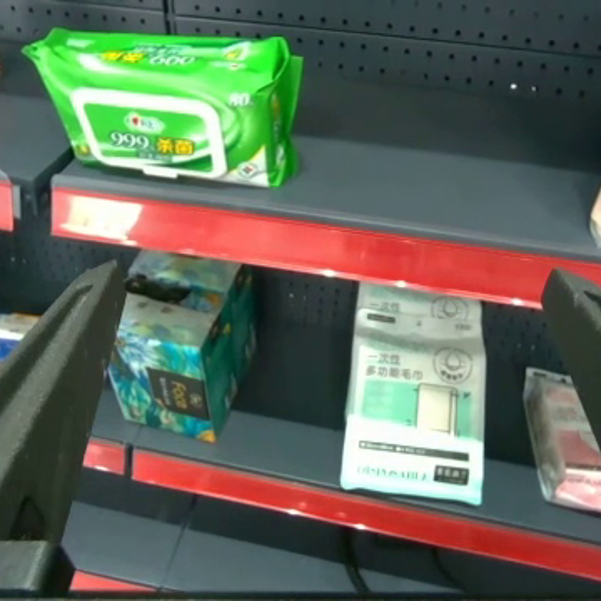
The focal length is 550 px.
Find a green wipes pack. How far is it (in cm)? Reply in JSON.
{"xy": [164, 109], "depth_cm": 38.3}
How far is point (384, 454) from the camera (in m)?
0.652
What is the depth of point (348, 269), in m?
0.412
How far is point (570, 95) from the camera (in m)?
0.575
